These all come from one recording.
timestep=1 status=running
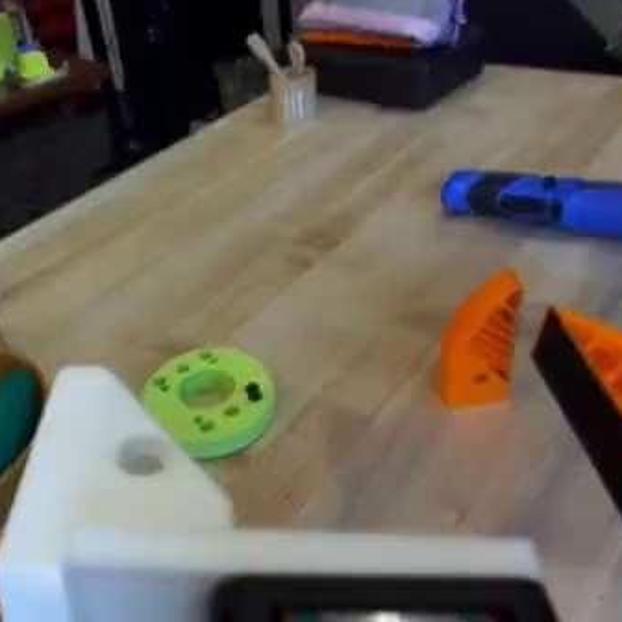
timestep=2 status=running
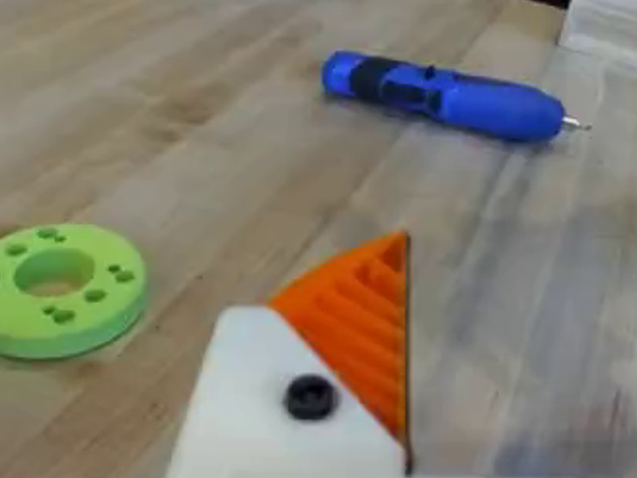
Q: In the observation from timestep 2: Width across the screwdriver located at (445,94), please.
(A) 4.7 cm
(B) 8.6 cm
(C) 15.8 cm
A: A
